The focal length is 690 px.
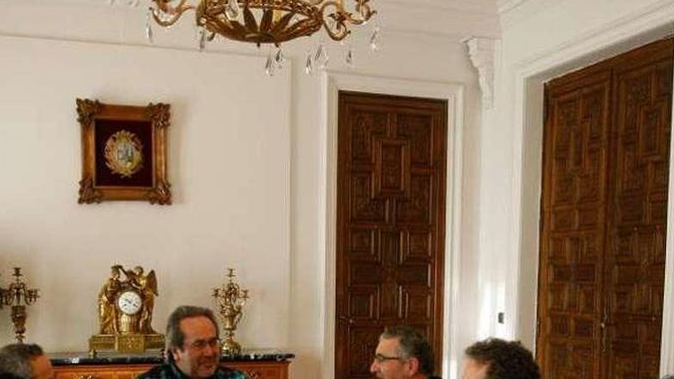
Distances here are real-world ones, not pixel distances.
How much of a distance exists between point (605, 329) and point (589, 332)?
0.15 m

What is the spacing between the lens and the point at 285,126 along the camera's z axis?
4.75 m

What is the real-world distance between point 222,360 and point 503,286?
2.09 metres

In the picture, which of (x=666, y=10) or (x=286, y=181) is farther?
(x=286, y=181)

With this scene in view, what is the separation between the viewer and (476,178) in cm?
526

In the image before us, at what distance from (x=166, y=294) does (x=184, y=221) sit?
50 centimetres

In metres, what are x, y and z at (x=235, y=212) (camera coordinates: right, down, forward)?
(-0.69, 0.15, 4.65)

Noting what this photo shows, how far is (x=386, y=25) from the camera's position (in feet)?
16.1

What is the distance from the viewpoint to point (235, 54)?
466 centimetres

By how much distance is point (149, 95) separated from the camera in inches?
176

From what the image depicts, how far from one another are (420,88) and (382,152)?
564mm

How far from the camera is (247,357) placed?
425 centimetres

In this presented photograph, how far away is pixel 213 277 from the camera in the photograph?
458 cm

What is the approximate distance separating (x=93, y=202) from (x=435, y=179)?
2451 mm

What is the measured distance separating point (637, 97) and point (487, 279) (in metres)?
1.73

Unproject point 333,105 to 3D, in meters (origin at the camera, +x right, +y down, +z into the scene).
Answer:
(-0.03, -0.59, 4.87)

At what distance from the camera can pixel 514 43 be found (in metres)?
4.98

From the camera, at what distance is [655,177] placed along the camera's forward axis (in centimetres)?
392

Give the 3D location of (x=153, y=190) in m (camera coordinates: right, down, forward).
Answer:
(-1.20, 0.00, 4.43)

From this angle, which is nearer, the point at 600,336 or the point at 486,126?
the point at 600,336

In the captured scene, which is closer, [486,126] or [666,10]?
[666,10]
